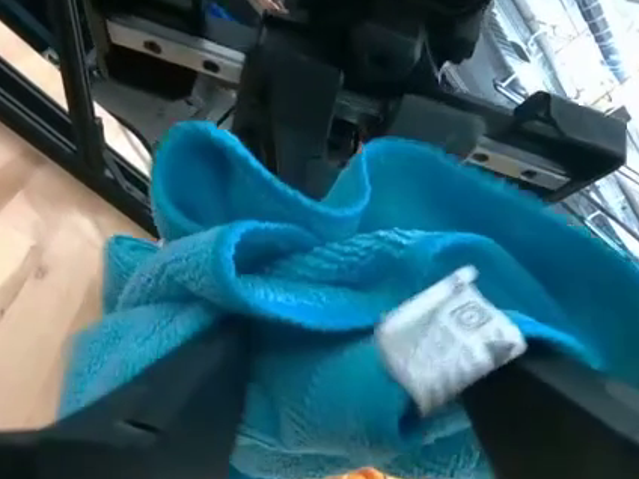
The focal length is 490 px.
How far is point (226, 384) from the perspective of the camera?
82 millimetres

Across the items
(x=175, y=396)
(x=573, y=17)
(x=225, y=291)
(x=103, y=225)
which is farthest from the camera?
(x=573, y=17)

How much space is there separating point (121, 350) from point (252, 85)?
0.10m

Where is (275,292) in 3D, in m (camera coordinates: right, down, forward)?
(-0.008, 0.010, 0.089)

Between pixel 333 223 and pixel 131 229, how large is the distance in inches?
18.95

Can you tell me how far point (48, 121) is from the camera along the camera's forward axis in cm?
50.0

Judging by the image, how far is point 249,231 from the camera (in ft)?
0.30

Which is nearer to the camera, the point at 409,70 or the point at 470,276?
the point at 470,276

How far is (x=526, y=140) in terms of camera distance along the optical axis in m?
0.17

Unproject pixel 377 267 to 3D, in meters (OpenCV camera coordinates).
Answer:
(0.011, 0.005, 0.092)

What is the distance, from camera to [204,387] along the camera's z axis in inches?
2.76

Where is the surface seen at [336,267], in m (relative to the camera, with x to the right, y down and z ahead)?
(0.003, 0.005, 0.093)

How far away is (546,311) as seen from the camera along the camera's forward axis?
0.09 m

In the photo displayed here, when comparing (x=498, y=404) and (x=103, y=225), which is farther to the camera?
(x=103, y=225)

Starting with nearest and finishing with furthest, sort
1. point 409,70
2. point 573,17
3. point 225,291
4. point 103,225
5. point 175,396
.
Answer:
point 175,396, point 225,291, point 409,70, point 103,225, point 573,17

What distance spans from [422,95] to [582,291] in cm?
8.6

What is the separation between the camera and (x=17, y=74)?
50.0 centimetres

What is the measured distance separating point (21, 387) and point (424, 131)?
1.031ft

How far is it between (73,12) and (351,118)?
39.0 cm

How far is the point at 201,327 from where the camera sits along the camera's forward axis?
0.291 ft

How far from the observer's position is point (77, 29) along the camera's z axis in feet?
1.44

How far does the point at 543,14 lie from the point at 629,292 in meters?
5.02

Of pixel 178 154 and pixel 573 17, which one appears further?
pixel 573 17
